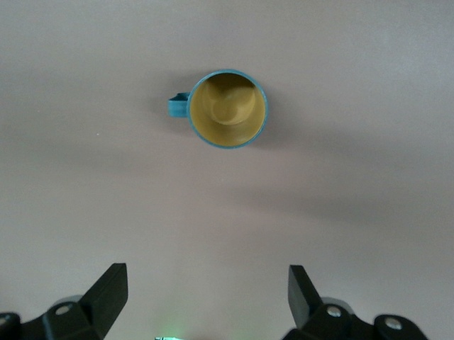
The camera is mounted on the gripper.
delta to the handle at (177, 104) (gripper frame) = left by 4.2 cm, up by 11.5 cm, forward by 14.3 cm
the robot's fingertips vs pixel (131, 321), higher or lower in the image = higher
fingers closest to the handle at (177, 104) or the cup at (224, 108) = handle
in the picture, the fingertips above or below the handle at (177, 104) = below
